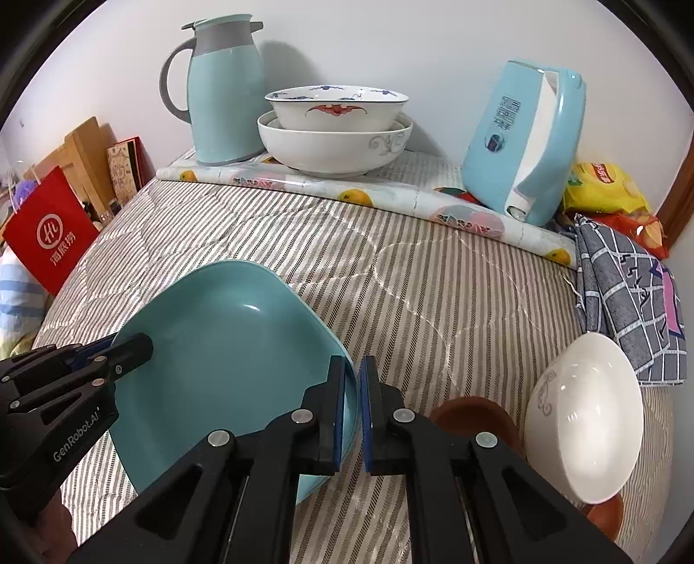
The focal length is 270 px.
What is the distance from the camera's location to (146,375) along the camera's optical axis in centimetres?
13.0

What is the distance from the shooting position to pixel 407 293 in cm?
21.9

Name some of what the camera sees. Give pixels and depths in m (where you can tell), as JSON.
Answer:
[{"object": "white bowl", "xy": [583, 427]}, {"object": "thermos jug", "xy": [220, 91], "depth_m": 0.248}]

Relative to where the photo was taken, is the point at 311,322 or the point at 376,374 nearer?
the point at 376,374

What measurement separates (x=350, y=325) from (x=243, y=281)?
8.5 centimetres

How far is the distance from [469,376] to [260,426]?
14.7 centimetres

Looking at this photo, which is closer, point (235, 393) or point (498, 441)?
point (498, 441)

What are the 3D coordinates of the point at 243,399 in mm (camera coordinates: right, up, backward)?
(-62, -59, -134)

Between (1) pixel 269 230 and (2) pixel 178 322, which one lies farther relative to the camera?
(1) pixel 269 230

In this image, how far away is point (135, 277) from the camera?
0.216 m

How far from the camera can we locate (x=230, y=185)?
0.999ft

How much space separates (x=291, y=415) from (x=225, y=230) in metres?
0.239

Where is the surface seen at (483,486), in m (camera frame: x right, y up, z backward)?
(0.032, -0.047, -0.047)

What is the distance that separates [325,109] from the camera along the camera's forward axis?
0.714ft

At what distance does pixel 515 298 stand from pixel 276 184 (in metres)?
0.283

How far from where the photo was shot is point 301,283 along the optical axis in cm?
21.9

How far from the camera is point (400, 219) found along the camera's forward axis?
0.893 feet

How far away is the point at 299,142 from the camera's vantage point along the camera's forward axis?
23.2cm
